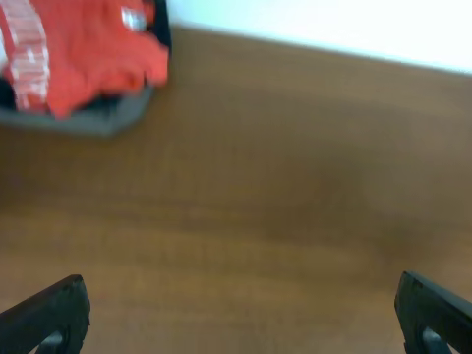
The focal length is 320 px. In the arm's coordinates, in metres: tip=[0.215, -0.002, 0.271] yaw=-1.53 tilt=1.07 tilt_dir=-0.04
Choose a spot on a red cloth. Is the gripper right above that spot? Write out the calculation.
Red cloth: pixel (79, 57)
Spot straight below the gripper: below the picture
Offset right in the picture ~ -0.196 m
Offset up in the picture ~ 0.345 m
Picture right, in the arm's axes = (cos(yaw), sin(yaw)) = (cos(-1.53), sin(-1.53)) = (0.041, -0.999)
Picture up, in the arm's axes = (-sin(yaw), cos(yaw)) = (0.999, 0.041)
Move = offset right * picture right + offset up * picture up = -0.196 * (0.041, -0.999) + 0.345 * (0.999, 0.041) = (0.337, 0.210) m
Target = tip + move = (0.215, -0.002) + (0.337, 0.210) = (0.552, 0.208) m
Distance to move = sqrt(0.337**2 + 0.210**2) = 0.397 m
Lined up (within 0.02 m)? 0.397 >= 0.02, so no
